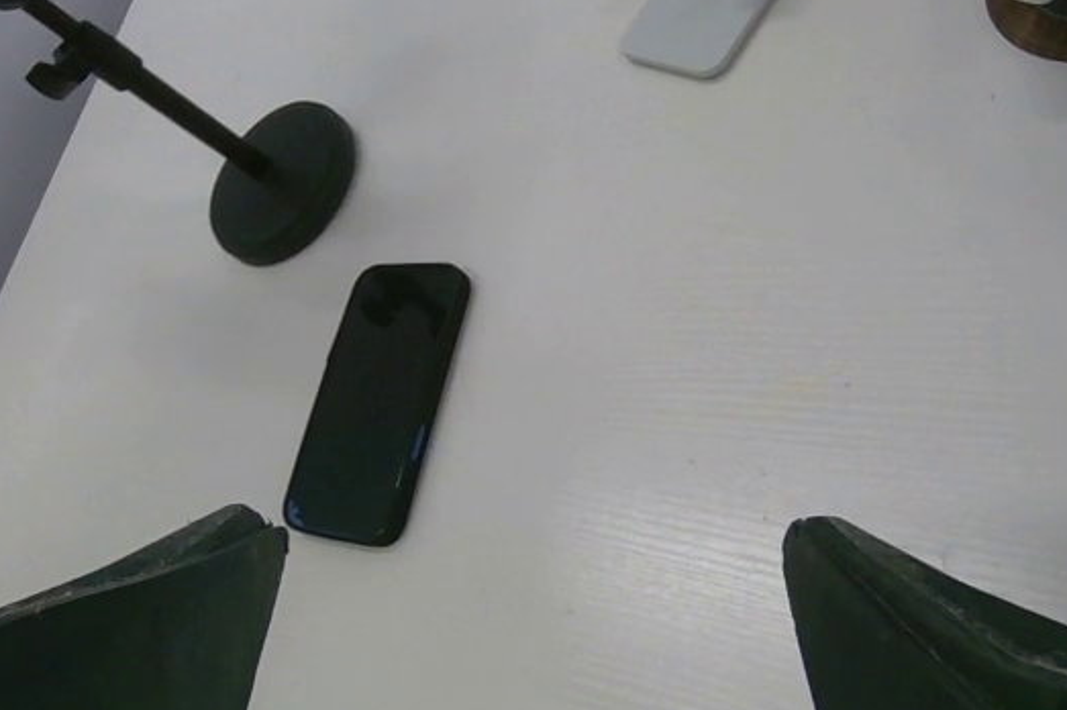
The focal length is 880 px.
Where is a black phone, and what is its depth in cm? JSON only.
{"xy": [390, 353], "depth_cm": 46.0}
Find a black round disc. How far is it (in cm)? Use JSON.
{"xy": [272, 215], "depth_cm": 53.9}
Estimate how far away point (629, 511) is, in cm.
37.7
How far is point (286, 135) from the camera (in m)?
0.56
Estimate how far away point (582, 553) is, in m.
0.38
